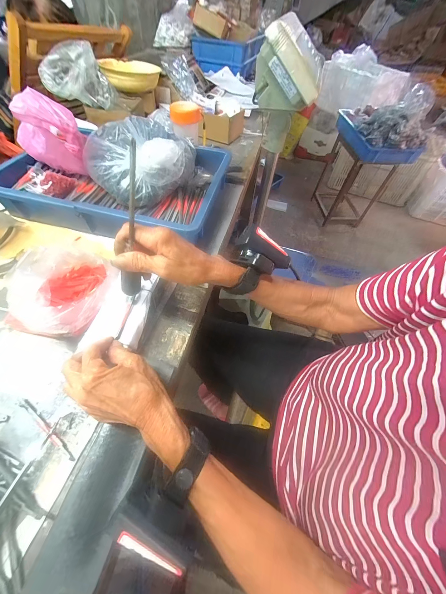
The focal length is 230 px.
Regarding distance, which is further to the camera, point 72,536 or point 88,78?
point 88,78

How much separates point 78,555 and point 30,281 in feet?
0.967

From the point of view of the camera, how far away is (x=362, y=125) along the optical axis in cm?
106.3

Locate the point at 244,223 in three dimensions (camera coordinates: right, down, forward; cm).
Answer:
(11.2, -39.6, 122.3)

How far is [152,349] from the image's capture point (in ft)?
1.108

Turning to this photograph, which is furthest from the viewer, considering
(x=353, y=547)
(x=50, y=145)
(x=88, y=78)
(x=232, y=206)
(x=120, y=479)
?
(x=88, y=78)

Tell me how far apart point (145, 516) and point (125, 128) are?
1.729 ft

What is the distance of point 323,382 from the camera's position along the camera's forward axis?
12.33 inches

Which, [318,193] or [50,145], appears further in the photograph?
[318,193]

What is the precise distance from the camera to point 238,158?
0.658 m

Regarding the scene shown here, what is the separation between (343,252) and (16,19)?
1.558 meters

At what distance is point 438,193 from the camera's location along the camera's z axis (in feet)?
4.540

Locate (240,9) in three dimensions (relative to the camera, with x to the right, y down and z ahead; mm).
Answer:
(112, -1823, 1386)

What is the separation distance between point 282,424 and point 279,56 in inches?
26.07

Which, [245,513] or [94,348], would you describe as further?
[94,348]

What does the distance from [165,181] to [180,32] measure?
1.233 m

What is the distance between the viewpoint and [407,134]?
94.5 centimetres

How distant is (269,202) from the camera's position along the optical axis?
1641mm

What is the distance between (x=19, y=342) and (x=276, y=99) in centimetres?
67.9

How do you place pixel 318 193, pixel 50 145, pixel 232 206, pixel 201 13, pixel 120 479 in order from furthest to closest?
pixel 318 193 → pixel 201 13 → pixel 232 206 → pixel 50 145 → pixel 120 479

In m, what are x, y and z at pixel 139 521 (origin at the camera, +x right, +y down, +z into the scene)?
(-0.066, 0.175, 0.188)

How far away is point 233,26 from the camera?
3.682 ft

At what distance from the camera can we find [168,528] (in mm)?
189
